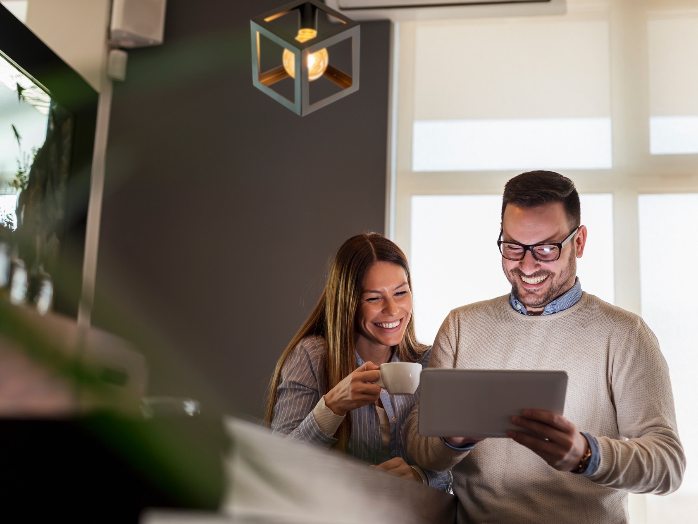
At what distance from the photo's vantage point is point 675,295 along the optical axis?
3119 millimetres

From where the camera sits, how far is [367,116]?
340 cm

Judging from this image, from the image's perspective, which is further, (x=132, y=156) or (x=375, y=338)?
(x=132, y=156)

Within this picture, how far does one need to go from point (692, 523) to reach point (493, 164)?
1.84 meters

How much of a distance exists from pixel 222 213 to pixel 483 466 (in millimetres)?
2193

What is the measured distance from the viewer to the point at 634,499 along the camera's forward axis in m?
2.97

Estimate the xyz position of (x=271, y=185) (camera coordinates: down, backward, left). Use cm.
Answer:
(-38, -346, 39)

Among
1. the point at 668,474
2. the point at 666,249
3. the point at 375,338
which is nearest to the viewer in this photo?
the point at 668,474

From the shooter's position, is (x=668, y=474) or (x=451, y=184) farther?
(x=451, y=184)

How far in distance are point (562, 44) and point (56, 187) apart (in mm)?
2582

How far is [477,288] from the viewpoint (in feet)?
10.8

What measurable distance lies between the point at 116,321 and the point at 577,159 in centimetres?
238

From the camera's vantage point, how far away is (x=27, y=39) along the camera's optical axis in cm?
297

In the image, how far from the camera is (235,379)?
3338mm

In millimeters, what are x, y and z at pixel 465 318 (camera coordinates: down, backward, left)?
(157, -1907, -326)

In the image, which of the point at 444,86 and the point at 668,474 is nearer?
the point at 668,474

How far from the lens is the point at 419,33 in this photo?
3.52 meters

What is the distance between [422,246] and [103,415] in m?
3.19

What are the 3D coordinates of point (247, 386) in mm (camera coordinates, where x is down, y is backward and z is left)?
(600, -3313, 488)

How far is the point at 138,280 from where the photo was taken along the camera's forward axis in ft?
11.6

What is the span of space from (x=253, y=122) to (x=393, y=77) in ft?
2.46

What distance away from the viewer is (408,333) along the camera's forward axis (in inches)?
88.5

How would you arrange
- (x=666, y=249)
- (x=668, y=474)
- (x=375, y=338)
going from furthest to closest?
(x=666, y=249) → (x=375, y=338) → (x=668, y=474)
